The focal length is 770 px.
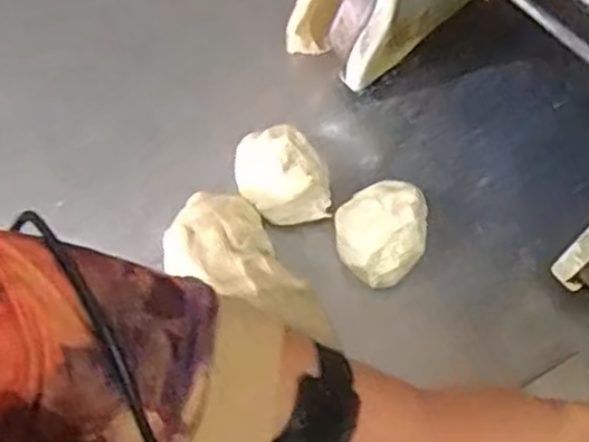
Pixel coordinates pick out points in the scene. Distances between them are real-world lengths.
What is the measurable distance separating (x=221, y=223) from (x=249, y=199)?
0.038 m

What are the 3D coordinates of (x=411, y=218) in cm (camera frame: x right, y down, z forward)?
(8.2, -0.2, 53.0)

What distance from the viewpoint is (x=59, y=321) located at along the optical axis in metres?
0.318

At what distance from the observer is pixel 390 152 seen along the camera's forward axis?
1.983ft

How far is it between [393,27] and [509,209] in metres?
0.164

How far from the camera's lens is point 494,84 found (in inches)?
24.69

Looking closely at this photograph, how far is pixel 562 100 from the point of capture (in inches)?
24.31

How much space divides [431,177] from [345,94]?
0.325ft

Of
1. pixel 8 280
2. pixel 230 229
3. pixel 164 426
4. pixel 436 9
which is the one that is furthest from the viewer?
pixel 436 9

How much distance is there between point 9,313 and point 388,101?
393mm

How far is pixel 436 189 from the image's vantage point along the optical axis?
58.9cm

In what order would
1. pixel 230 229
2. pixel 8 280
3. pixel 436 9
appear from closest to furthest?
pixel 8 280 → pixel 230 229 → pixel 436 9

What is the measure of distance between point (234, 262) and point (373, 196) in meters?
0.115

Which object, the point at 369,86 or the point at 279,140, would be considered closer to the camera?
the point at 279,140

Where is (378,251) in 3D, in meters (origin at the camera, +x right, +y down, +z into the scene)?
(0.058, 0.021, 0.530)

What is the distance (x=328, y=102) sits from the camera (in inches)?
24.59

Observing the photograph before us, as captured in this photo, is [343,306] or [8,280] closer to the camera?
[8,280]

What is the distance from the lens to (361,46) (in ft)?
1.855

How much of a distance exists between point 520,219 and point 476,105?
0.105m

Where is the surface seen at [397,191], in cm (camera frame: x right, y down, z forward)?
(7.4, -2.1, 55.0)

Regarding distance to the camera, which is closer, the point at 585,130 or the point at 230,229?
the point at 230,229

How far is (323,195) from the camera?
1.821 feet

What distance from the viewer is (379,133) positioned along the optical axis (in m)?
0.612
